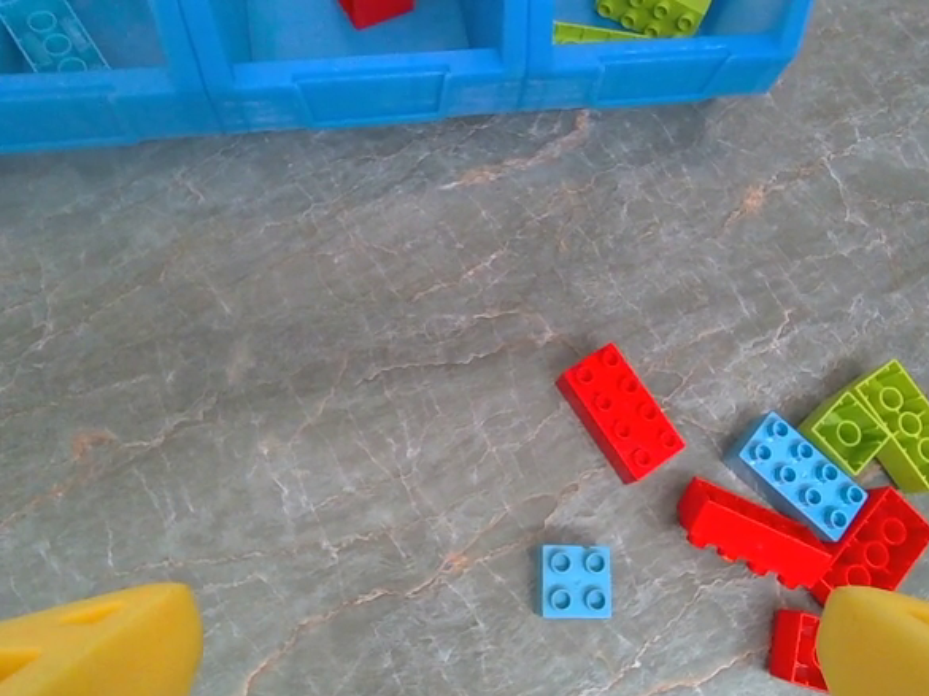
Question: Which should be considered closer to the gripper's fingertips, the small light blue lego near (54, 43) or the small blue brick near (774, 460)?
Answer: small blue brick

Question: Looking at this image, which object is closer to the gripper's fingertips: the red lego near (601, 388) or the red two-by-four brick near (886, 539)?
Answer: red lego

